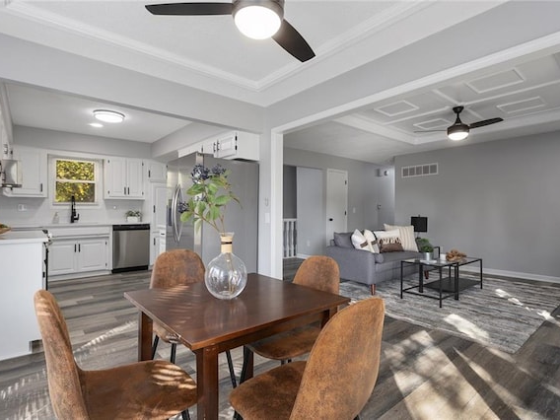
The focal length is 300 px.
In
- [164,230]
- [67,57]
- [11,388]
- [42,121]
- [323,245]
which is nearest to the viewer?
[11,388]

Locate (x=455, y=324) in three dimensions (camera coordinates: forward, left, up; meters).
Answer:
(3.14, -1.84, -1.21)

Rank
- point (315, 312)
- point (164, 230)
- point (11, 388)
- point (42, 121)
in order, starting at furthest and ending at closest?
point (164, 230) > point (42, 121) > point (11, 388) > point (315, 312)

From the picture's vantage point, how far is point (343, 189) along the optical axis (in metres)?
7.65

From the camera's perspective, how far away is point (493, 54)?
78.1 inches

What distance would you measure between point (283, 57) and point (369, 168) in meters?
6.08

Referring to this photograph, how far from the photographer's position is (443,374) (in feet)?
7.28

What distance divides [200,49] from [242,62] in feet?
1.36

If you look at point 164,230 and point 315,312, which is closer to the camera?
point 315,312

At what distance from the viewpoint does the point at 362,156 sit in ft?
24.2

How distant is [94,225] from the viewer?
5526 mm

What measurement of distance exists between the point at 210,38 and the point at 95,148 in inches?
170

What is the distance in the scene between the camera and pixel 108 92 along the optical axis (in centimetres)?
282

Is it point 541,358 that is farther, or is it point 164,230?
point 164,230

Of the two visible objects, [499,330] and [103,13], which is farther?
[499,330]

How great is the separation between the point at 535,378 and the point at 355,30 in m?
2.95

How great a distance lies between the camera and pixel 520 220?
5456 mm

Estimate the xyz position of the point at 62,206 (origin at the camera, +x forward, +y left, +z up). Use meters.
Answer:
(5.60, 3.94, 0.06)

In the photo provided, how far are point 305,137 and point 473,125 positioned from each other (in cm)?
275

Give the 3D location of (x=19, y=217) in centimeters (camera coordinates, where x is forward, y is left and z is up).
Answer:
(521, 438, -12)

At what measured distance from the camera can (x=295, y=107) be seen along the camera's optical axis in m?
3.52

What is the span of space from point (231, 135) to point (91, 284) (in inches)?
132

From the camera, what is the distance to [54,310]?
1.07 meters
